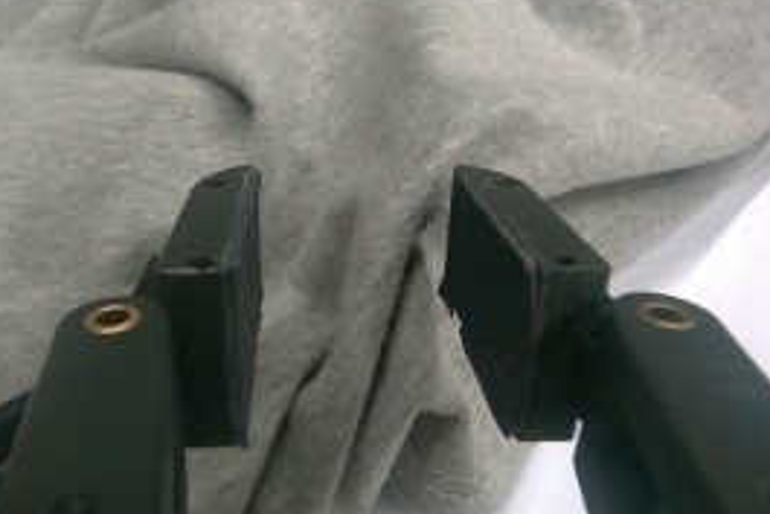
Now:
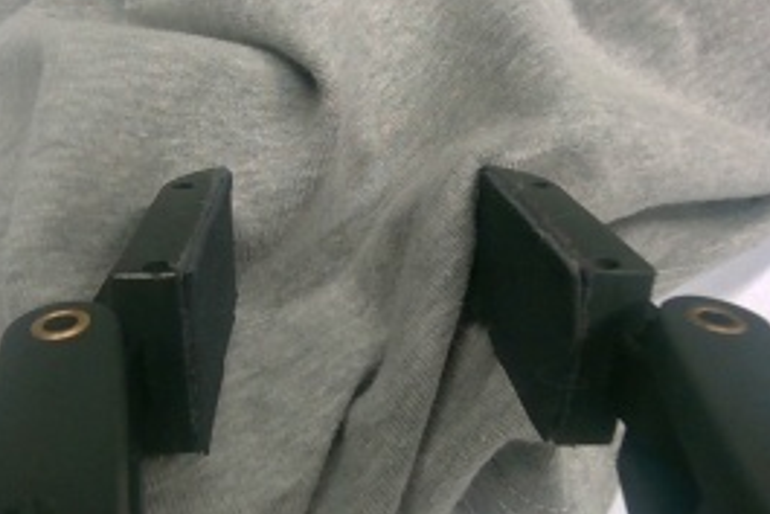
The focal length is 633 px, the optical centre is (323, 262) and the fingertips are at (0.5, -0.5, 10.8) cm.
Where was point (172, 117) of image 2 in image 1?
[118, 145]
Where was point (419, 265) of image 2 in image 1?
[356, 264]
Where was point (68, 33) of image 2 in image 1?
[18, 78]
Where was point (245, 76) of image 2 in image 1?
[184, 103]
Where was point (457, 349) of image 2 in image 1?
[389, 346]
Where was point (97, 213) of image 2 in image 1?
[50, 234]
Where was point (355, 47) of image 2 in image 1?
[290, 66]
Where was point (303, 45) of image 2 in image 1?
[233, 68]
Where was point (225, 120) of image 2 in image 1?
[168, 143]
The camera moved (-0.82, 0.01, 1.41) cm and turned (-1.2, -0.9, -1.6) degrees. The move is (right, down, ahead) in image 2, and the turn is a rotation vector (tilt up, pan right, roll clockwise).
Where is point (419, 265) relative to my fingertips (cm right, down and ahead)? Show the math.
Match in image 1: (356, 264)
Lens distortion: small
Without the rotation = (356, 264) rotated by (1.2, 0.9, 1.6) degrees = (366, 252)
Disparity in x = 366 − 419 = -53 px
Pixels from centre = 366 − 323 = 43 px
Depth = (focal length × move right − pixels from centre × move ahead) ÷ disparity = (633 × (-0.82) − 43 × 1.41) ÷ (-53) = (-519.06 − 60.63) ÷ (-53) = -579.69 ÷ (-53) = 10.9 cm
Right of the camera = (x − centre x) × depth ÷ focal length = (419 − 323) × 10.9 ÷ 633 = 1.7 cm
Down from the camera = (y − centre y) × depth ÷ focal length = (265 − 262) × 10.9 ÷ 633 = 0.1 cm
Offset = (right, down, depth) − fingertips = (1.7, 0.1, 10.9) − (0.5, -0.5, 10.8) = (1.2, 0.6, 0.1) cm
Between the fingers? yes
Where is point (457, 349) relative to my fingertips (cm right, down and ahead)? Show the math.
Match in image 1: (389, 346)
Lens distortion: small
Without the rotation = (389, 346) rotated by (1.2, 0.9, 1.6) degrees = (397, 335)
Disparity in x = 397 − 457 = -60 px
Pixels from centre = 397 − 323 = 74 px
Depth = (focal length × move right − pixels from centre × move ahead) ÷ disparity = (633 × (-0.82) − 74 × 1.41) ÷ (-60) = (-519.06 − 104.34) ÷ (-60) = -623.4 ÷ (-60) = 10.4 cm
Right of the camera = (x − centre x) × depth ÷ focal length = (457 − 323) × 10.4 ÷ 633 = 2.2 cm
Down from the camera = (y − centre y) × depth ÷ focal length = (349 − 262) × 10.4 ÷ 633 = 1.4 cm
Offset = (right, down, depth) − fingertips = (2.2, 1.4, 10.4) − (0.5, -0.5, 10.8) = (1.7, 1.9, -0.4) cm
Between the fingers? maybe
